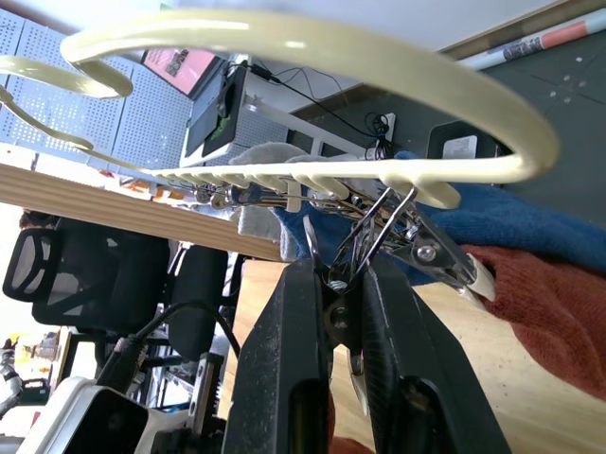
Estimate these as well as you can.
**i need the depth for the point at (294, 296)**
approximately 75mm

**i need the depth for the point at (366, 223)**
approximately 93mm

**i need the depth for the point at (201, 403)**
approximately 201mm

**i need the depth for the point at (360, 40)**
approximately 61mm

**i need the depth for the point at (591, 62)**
approximately 888mm

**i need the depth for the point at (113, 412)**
approximately 183mm

